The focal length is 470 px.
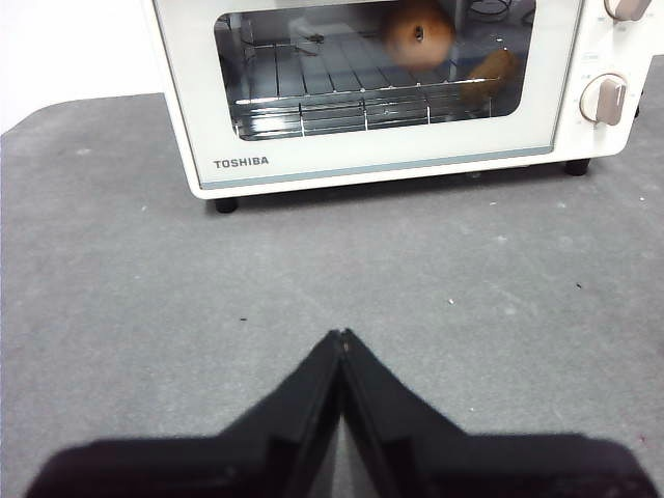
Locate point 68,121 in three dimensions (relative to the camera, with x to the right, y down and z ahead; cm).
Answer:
(-36.2, -17.1, 63.3)

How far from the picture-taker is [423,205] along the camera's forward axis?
1.314ft

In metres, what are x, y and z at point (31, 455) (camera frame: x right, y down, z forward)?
(-0.150, 0.101, 0.229)

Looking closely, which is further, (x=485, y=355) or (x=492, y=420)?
(x=485, y=355)

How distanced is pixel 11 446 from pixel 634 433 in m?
0.302

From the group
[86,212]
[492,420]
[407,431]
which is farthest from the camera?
[86,212]

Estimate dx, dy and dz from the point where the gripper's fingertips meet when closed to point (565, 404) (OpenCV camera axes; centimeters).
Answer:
(11.2, 4.7, 11.3)

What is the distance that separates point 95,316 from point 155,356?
0.205 ft

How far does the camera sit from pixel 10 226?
1.349 feet

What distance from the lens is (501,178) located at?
16.91 inches

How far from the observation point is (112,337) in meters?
0.293

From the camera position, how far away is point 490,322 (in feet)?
0.935

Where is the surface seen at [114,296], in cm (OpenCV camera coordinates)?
(-15.5, 3.2, 32.6)

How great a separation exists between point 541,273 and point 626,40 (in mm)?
182

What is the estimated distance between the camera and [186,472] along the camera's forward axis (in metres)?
0.053

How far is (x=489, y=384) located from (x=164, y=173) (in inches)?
14.89

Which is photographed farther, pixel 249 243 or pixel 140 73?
pixel 140 73

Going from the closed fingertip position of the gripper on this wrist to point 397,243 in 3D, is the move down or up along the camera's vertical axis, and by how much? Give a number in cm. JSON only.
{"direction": "up", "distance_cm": 3.4}

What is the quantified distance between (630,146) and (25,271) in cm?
54.8

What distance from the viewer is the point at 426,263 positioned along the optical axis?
1.099ft

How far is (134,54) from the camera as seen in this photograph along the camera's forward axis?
0.690 metres

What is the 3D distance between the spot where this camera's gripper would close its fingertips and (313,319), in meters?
0.174

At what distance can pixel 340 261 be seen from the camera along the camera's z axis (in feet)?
1.124

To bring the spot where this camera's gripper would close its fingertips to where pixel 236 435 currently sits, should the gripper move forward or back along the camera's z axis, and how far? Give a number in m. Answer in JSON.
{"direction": "back", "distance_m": 0.046}

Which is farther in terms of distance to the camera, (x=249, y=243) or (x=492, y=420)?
(x=249, y=243)

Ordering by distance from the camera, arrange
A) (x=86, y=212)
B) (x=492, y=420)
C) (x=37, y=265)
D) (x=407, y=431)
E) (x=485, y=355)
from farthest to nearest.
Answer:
1. (x=86, y=212)
2. (x=37, y=265)
3. (x=485, y=355)
4. (x=492, y=420)
5. (x=407, y=431)

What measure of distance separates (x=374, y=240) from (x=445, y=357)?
0.406 feet
